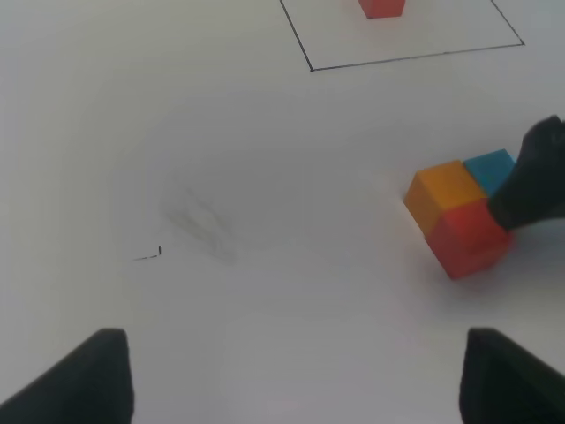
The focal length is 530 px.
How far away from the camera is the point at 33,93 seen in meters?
0.46

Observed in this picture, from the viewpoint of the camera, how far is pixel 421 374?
0.35 meters

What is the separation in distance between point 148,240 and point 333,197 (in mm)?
145

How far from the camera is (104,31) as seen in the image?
51.4 cm

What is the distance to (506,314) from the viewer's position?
0.38 metres

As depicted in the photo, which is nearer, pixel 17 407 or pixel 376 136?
pixel 17 407

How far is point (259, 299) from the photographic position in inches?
14.61

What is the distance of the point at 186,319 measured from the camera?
0.36 m

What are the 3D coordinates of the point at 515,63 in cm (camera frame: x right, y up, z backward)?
(22.5, 15.0, -53.4)

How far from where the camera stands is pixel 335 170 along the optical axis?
44.0 cm

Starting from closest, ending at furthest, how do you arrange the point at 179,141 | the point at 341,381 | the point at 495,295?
the point at 341,381 < the point at 495,295 < the point at 179,141

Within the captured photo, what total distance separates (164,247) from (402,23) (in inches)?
13.64

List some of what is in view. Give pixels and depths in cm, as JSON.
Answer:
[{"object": "orange block", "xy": [446, 189], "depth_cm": 38.8}]

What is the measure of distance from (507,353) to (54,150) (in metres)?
0.40

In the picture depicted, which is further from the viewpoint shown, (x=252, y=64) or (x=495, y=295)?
(x=252, y=64)

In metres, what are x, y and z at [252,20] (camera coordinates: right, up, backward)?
(-0.035, 0.195, -0.540)

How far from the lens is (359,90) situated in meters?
0.50

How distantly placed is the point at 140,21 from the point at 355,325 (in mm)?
362
